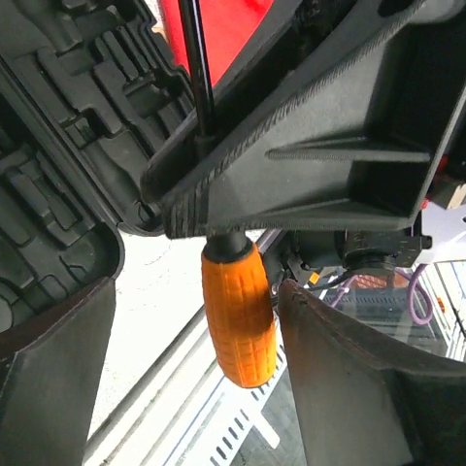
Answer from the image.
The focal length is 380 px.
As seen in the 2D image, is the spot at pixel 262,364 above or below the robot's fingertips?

Below

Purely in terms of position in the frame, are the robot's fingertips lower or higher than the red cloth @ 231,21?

Lower

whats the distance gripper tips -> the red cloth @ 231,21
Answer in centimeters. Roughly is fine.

39

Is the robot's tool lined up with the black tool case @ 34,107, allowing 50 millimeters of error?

No

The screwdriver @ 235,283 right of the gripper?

Yes

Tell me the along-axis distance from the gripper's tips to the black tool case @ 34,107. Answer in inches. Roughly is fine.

6

